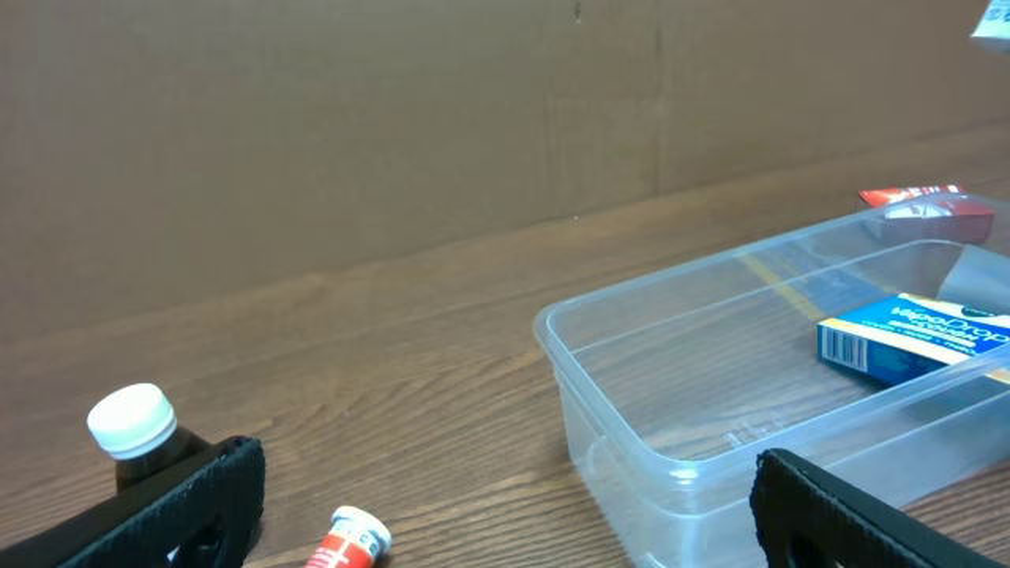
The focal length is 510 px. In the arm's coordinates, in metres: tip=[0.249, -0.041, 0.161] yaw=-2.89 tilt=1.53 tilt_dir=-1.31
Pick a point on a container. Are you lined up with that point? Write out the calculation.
Container: pixel (696, 384)
Where the gripper would land if lowered vertically: below the image
Error right in the image ≈ 0.109 m
Error up in the image ≈ 0.207 m
Image right, in the arm's axes = (cos(yaw), sin(yaw)) = (cos(-2.89), sin(-2.89)) = (-0.969, -0.249)
Image up, in the arm's axes = (-sin(yaw), cos(yaw)) = (0.249, -0.969)
Move = error right × image right + error up × image up = 0.109 × (-0.969, -0.249) + 0.207 × (0.249, -0.969) = (-0.054, -0.228) m
Goal = tip + move = (0.249, -0.041) + (-0.054, -0.228) = (0.195, -0.269) m
Length of the move = √((-0.054)² + (-0.228)²) = 0.234 m
Lined up (within 0.02 m)? 0.234 ≥ 0.02, so no
